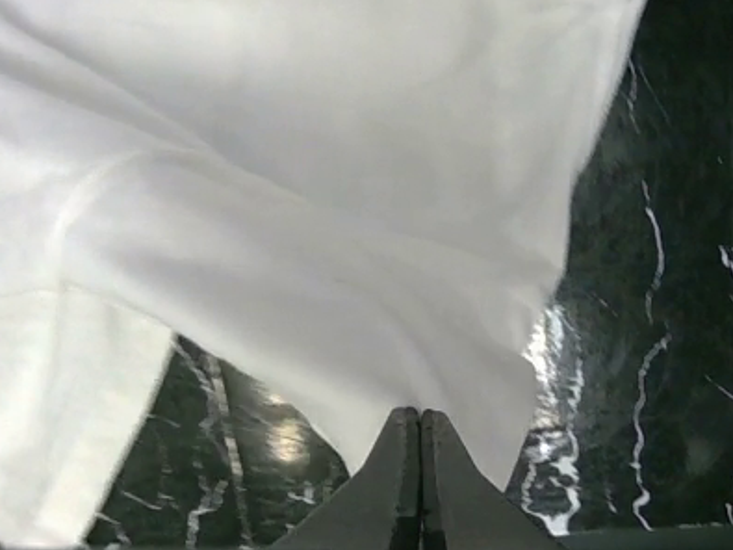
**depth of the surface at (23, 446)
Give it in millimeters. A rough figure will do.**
approximately 329 millimeters

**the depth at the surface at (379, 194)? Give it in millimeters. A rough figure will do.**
approximately 272 millimeters

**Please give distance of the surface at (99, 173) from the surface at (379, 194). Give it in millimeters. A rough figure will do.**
approximately 100 millimeters

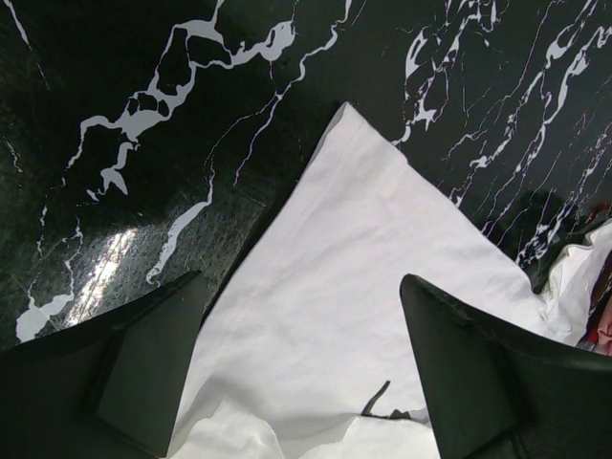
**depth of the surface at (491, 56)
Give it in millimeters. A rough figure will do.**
approximately 248 millimeters

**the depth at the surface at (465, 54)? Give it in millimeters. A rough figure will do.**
approximately 234 millimeters

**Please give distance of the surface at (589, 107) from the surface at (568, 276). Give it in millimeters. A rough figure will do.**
approximately 208 millimeters

